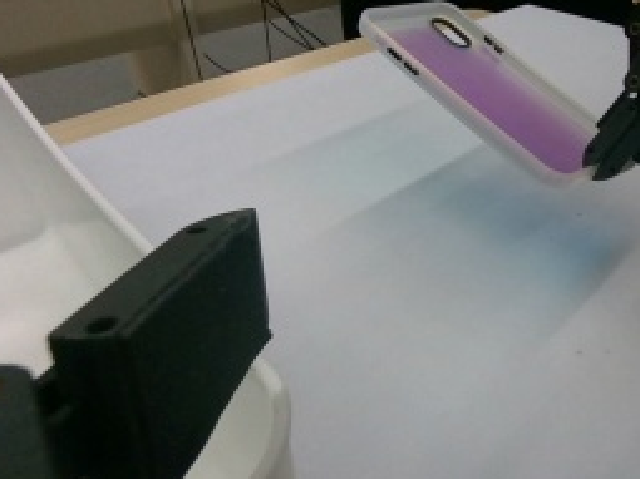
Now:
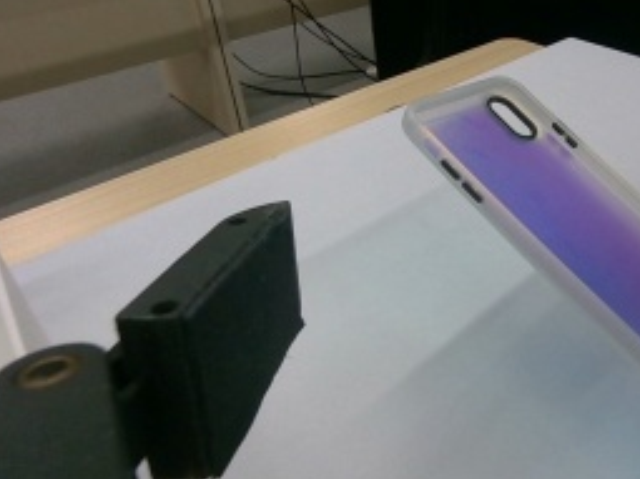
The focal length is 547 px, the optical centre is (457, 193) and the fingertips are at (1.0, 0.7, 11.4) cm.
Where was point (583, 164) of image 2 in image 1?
[507, 66]
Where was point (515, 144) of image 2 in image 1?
[452, 49]
